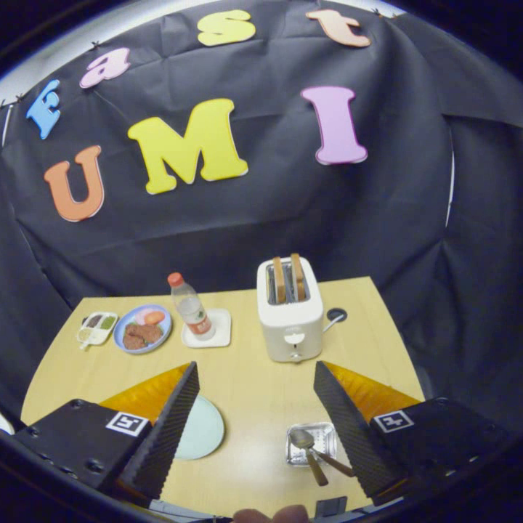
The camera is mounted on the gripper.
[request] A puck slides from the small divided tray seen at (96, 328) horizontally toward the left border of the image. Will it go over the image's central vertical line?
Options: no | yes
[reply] no
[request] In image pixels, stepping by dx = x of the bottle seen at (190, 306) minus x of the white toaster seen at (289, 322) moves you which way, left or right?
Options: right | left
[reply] left
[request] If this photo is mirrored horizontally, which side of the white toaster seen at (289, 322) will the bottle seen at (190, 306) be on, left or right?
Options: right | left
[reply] right
